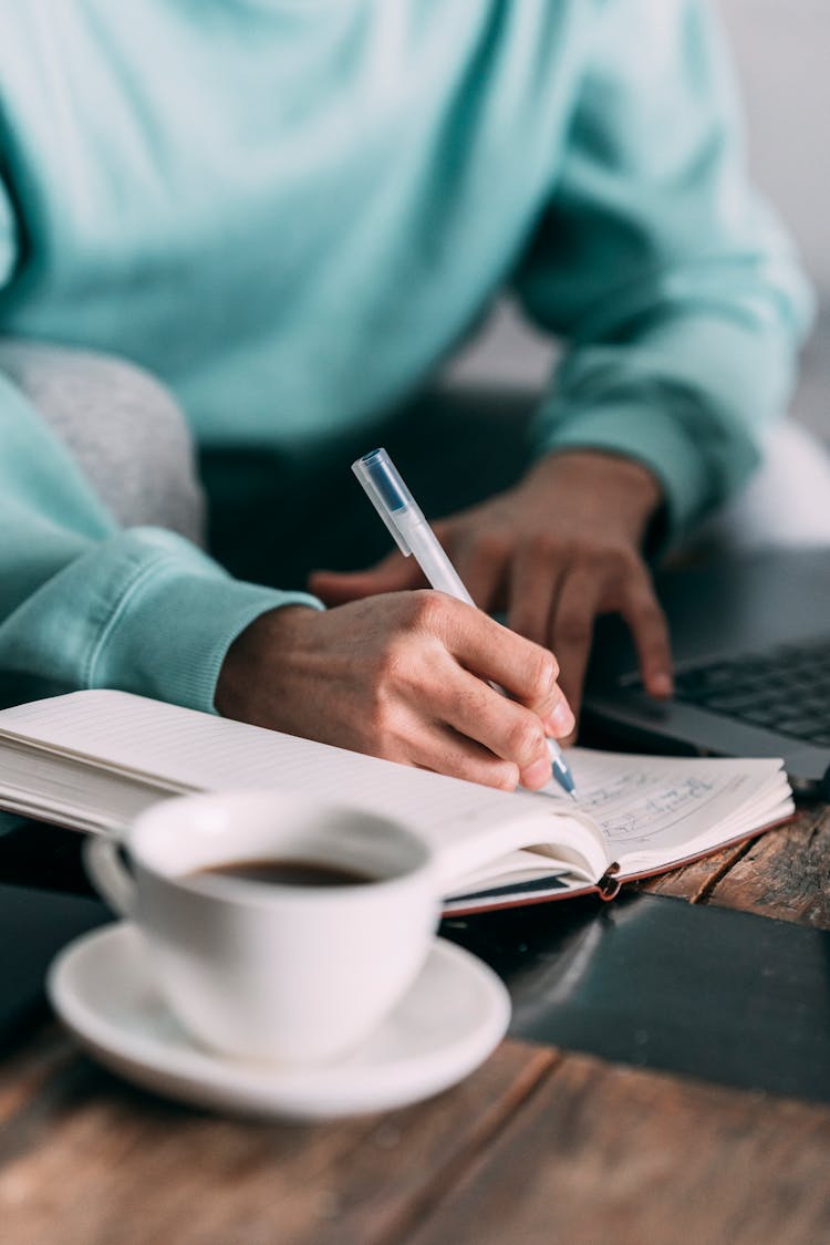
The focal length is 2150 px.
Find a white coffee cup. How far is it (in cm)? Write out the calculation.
Pixel: (270, 927)
Edge pixels: (86, 860), (422, 963)
Span in the image = sqrt((422 - 86)**2 + (963 - 860)**2) = 351 px
Real span ~ 9.8 cm
Depth = focal length * real span / span in the image = 2150 * 9.8 / 351 = 60.0 cm
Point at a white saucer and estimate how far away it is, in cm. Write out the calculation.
Pixel: (328, 1089)
Edge pixels: (59, 1015), (491, 1048)
Span in the image = sqrt((491 - 59)**2 + (1048 - 1015)**2) = 433 px
Real span ~ 12.3 cm
Depth = focal length * real span / span in the image = 2150 * 12.3 / 433 = 61.1 cm
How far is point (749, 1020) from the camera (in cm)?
66.6
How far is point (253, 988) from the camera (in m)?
0.594
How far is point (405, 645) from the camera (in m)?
0.808
